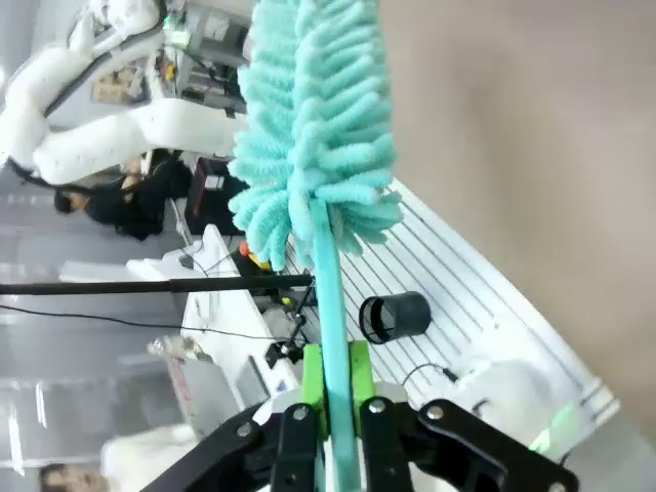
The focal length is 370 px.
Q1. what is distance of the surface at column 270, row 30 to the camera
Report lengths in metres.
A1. Around 0.14 metres.

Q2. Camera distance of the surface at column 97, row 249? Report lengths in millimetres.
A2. Maybe 3385 millimetres.

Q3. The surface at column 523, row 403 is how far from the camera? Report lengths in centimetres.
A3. About 39 centimetres.

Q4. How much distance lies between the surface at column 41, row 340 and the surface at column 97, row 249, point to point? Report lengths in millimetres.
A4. ~1210 millimetres

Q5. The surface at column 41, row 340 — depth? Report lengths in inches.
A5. Looks like 98 inches.

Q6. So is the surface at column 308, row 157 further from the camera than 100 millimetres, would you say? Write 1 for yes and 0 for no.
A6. 1

